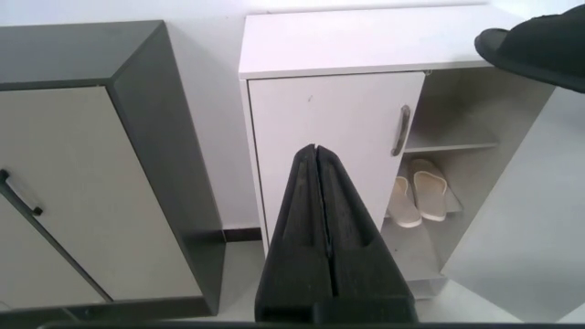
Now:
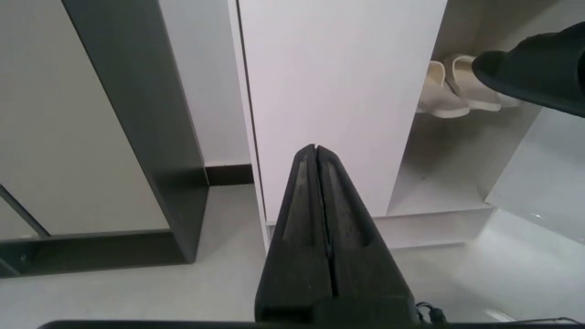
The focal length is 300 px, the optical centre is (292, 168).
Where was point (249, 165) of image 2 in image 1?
[258, 227]
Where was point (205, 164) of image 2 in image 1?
[223, 226]
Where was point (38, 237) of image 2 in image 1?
[104, 302]
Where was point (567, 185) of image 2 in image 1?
[493, 272]
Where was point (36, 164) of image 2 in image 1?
[113, 262]
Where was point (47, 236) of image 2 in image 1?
[110, 301]
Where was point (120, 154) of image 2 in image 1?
[173, 256]
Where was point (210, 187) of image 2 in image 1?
[227, 244]
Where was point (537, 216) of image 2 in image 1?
[477, 289]
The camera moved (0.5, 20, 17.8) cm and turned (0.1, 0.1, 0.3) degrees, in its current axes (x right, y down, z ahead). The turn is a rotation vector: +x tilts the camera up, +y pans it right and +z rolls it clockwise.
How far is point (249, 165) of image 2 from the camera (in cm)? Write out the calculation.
Same point in image 1: (258, 227)
Lens distortion: small
Corrected for the turn = (258, 227) rotated by (-0.1, -0.1, -0.3) degrees = (258, 228)
Parallax in y = 228 - 165 = 63 px
Pixels from centre = 228 - 168 = 60 px
Depth = (focal length · move down - pixels from centre · move ahead) / parallax = (300 · 20 - 60 · 17.8) / 63 = (6000 - 1068) / 63 = 4932 / 63 = 78.3 cm
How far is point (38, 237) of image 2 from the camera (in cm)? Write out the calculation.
Same point in image 1: (104, 302)
Lens distortion: small
Corrected for the turn = (104, 302) rotated by (-0.1, -0.1, -0.3) degrees = (104, 304)
Parallax in y = 304 - 237 = 67 px
Pixels from centre = 304 - 168 = 136 px
Depth = (focal length · move down - pixels from centre · move ahead) / parallax = (300 · 20 - 136 · 17.8) / 67 = (6000 - 2420.8) / 67 = 3579.2 / 67 = 53.4 cm
